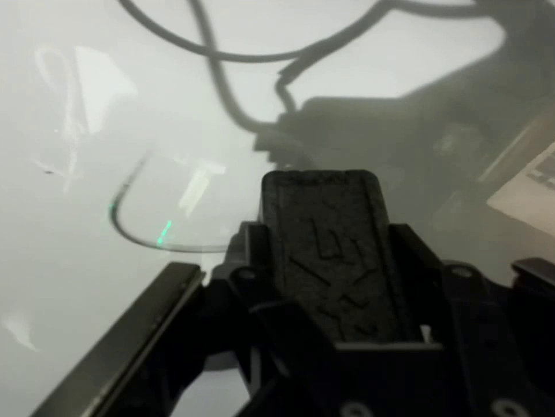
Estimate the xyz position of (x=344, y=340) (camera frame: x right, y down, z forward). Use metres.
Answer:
(0.021, 0.042, 0.136)

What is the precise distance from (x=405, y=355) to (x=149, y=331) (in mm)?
58

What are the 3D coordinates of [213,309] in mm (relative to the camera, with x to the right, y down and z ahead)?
(-17, 27, 115)

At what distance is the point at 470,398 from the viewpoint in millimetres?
75

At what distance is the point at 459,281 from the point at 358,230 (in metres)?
0.045

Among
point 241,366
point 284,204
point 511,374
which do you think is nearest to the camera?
point 511,374

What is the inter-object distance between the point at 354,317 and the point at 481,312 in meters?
0.046

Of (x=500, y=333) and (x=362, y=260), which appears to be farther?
(x=362, y=260)

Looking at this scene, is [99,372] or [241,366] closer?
[99,372]

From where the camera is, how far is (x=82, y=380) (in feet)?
0.267

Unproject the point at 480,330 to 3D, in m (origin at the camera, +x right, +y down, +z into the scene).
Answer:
(0.044, 0.027, 0.095)

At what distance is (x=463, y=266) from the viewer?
13.1 cm

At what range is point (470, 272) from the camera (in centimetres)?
12.9

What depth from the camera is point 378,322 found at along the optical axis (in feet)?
0.462

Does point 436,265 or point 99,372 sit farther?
point 436,265

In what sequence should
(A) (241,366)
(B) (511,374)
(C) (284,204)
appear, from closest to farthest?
1. (B) (511,374)
2. (A) (241,366)
3. (C) (284,204)

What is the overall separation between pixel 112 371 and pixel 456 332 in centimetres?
7.3

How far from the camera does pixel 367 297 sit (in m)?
0.145

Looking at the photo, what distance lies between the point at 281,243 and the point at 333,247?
19mm

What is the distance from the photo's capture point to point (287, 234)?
0.515 ft

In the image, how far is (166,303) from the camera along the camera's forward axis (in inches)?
4.16

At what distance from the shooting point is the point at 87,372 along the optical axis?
84mm
